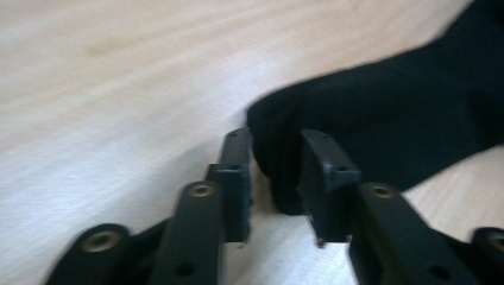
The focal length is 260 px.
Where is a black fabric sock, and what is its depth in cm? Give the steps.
Location: (408, 109)
Endpoints: (371, 64), (423, 179)
Apparent size = √((423 - 371)² + (179 - 64)²) = 126 px
Real size ≈ 7.7 cm
Depth = focal length · real size / apparent size = 260 · 7.7 / 126 = 15.9 cm
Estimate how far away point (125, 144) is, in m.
0.118
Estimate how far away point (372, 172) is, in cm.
12.1
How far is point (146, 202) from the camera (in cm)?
11.1
